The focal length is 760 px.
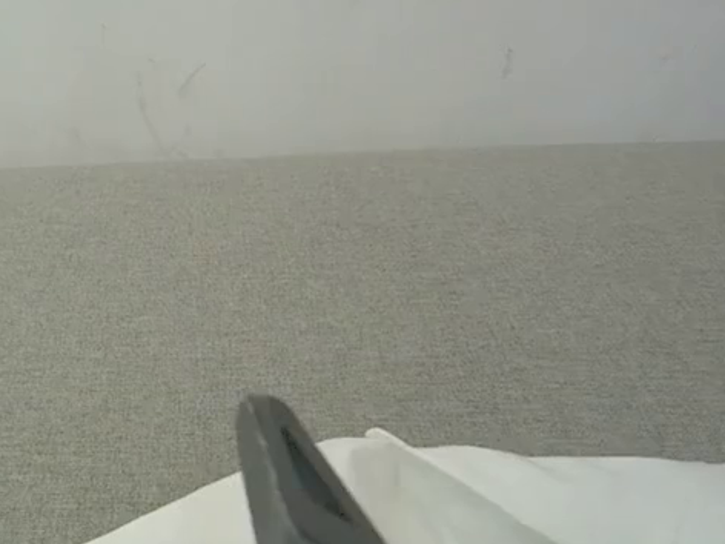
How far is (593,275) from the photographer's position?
350 millimetres

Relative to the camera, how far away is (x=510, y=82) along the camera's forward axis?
2.033 feet

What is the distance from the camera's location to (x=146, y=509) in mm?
237

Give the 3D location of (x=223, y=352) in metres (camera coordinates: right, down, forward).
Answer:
(-0.053, 0.032, 0.298)

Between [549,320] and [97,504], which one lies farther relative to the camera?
[549,320]

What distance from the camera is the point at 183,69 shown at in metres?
0.568

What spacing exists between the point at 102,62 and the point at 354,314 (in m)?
0.347

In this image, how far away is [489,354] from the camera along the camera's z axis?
12.02 inches

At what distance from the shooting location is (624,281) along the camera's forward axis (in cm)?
34.7

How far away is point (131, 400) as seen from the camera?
27.5 centimetres

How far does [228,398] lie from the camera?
0.278 metres

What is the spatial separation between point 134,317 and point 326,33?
1.072ft

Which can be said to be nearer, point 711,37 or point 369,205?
point 369,205

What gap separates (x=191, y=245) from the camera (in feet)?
1.186

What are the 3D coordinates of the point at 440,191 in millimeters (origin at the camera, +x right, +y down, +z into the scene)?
(35, -39, 407)

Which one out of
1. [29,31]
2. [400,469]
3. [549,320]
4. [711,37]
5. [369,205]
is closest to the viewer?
[400,469]

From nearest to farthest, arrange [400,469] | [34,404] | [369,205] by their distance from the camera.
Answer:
[400,469] < [34,404] < [369,205]

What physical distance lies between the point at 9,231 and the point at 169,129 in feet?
0.794

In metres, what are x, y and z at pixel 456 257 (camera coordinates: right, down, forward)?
(0.038, -0.006, 0.358)

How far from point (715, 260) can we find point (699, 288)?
2.4 centimetres

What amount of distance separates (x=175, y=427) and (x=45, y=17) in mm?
391

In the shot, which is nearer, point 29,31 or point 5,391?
point 5,391

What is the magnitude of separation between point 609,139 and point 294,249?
14.81 inches
